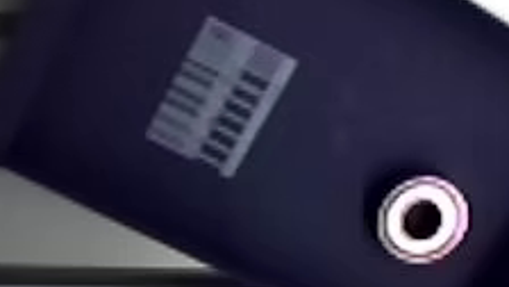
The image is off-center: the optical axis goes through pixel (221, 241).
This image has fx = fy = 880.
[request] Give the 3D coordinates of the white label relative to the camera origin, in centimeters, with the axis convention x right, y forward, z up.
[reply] [0.5, 30.7, 6.1]
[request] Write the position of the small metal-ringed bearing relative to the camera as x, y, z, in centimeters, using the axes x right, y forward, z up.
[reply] [7.6, 32.8, 1.0]
